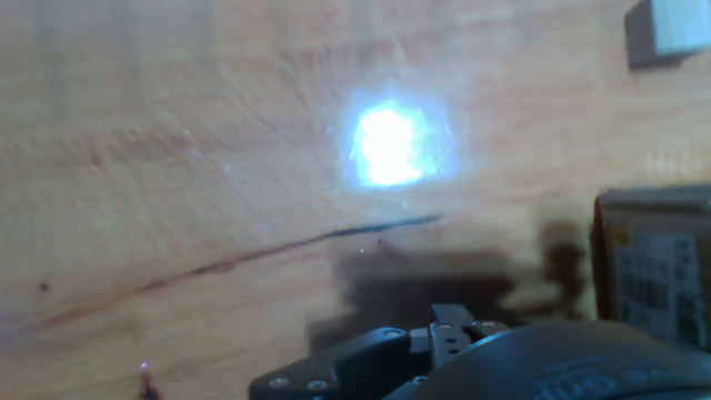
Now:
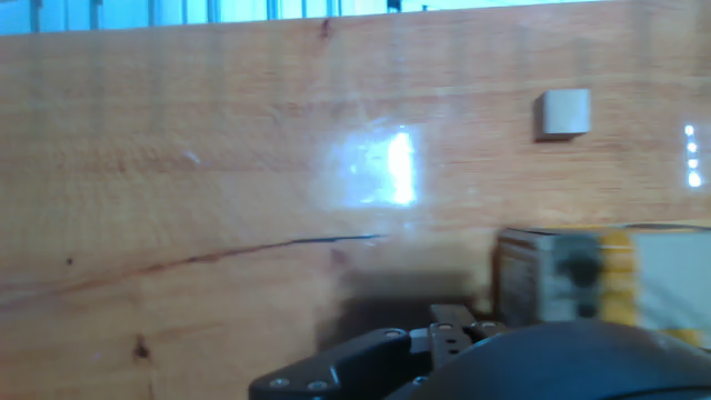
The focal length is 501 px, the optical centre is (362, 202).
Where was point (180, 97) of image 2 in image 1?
[160, 59]
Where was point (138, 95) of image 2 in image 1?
[105, 61]
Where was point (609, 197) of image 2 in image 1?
out of view
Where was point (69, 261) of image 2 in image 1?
[44, 287]
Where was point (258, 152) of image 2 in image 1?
[269, 122]
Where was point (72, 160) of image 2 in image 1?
[31, 156]
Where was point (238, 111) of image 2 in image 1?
[237, 70]
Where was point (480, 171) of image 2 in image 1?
[564, 117]
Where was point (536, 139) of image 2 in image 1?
[631, 66]
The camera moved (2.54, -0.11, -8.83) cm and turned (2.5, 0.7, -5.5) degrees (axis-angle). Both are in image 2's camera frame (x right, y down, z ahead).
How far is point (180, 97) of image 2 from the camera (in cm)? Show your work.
Same point in image 1: (160, 59)
Lens distortion: small
Corrected for the turn = (160, 59) rotated by (-2.5, -0.7, 5.5) degrees = (169, 63)
Shift in y = 63 - 97 = -34 px
Pixels from centre = 63 - 202 = -139 px
Depth = (focal length * move down - pixels from centre * move ahead) / shift = (501 * (-0.11) - (-139) * (-8.83)) / (-34) = (-55.11 - 1227.37) / (-34) = -1282.48 / (-34) = 37.7 cm
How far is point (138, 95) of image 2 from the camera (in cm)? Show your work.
Same point in image 1: (105, 61)
Lens distortion: small
Corrected for the turn = (105, 61) rotated by (-2.5, -0.7, 5.5) degrees = (114, 60)
Shift in y = 60 - 95 = -35 px
Pixels from centre = 60 - 202 = -142 px
Depth = (focal length * move down - pixels from centre * move ahead) / shift = (501 * (-0.11) - (-142) * (-8.83)) / (-35) = (-55.11 - 1253.86) / (-35) = -1308.97 / (-35) = 37.4 cm
